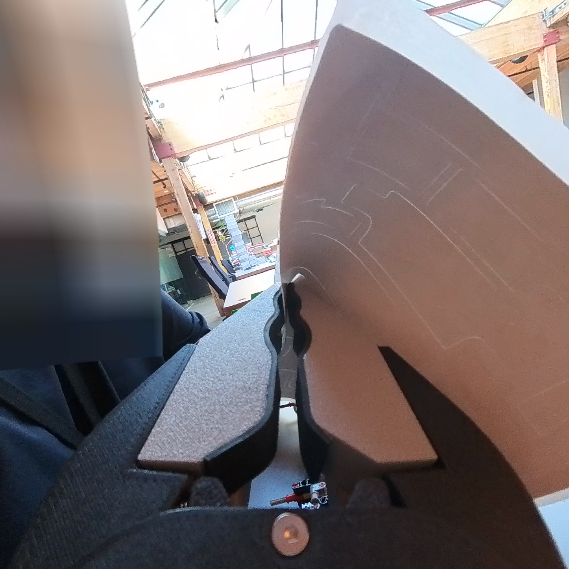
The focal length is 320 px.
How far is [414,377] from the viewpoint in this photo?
0.270 feet

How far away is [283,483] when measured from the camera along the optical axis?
311 millimetres

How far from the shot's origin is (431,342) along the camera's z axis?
0.312ft

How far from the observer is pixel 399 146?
86 mm

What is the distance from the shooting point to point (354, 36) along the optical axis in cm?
7.7

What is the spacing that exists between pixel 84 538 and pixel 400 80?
111mm

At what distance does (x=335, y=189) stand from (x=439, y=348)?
0.059m

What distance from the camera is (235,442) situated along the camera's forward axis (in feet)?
0.211

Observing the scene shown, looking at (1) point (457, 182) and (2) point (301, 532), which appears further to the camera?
(1) point (457, 182)

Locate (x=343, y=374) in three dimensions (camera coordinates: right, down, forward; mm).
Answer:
(16, 25, 83)

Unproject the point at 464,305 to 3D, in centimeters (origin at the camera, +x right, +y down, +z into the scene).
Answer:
(4.9, 0.6, 8.6)

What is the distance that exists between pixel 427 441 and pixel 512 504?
0.017m

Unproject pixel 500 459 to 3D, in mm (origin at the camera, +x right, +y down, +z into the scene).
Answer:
(44, 36, 61)

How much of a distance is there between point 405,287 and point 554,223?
3.9 centimetres

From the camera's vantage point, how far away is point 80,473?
5.9cm

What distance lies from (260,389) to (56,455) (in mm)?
248

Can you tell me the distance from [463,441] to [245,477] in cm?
5.0

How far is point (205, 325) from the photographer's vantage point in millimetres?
506

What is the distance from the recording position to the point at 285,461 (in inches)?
13.43
